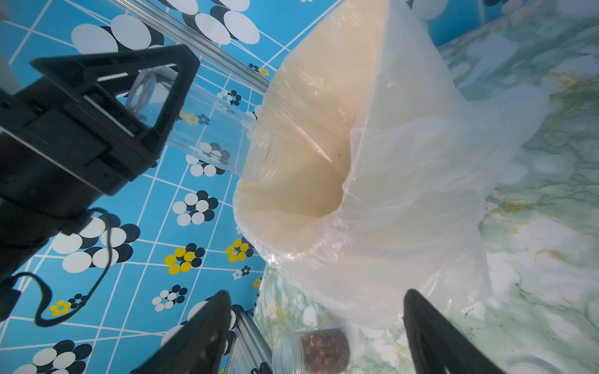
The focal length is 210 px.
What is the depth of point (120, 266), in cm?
54.3
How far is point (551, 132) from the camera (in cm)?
25.0
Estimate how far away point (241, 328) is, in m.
0.67
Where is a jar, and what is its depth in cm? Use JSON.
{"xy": [306, 352], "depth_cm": 32.6}
